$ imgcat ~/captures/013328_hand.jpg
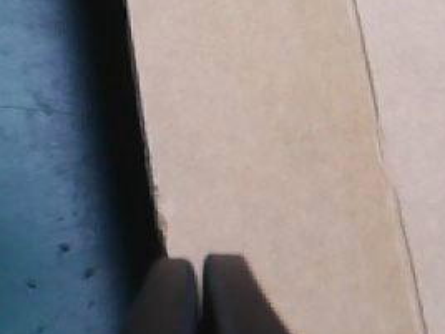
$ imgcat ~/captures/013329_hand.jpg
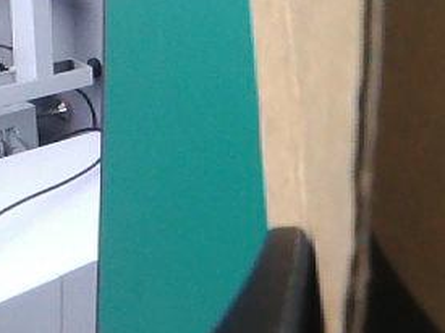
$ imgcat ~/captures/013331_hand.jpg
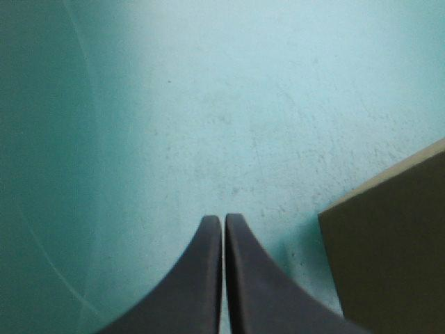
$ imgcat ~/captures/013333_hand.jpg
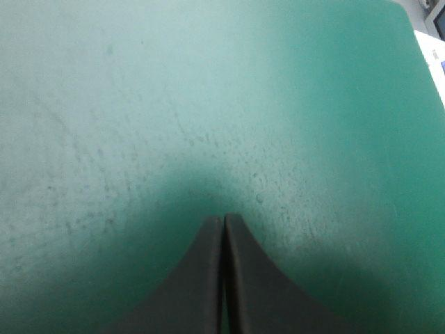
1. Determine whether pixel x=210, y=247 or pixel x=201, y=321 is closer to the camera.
Closer: pixel x=201, y=321
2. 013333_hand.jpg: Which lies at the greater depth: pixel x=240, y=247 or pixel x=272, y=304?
Farther: pixel x=240, y=247
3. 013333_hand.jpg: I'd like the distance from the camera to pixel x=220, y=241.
9.8 cm, roughly.
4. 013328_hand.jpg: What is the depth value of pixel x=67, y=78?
Around 24.4 cm.
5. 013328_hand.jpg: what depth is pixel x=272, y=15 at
Around 26.6 cm.
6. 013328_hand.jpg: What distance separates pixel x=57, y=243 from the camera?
Roughly 24.1 cm.
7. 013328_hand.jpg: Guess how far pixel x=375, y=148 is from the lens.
28.1 cm.
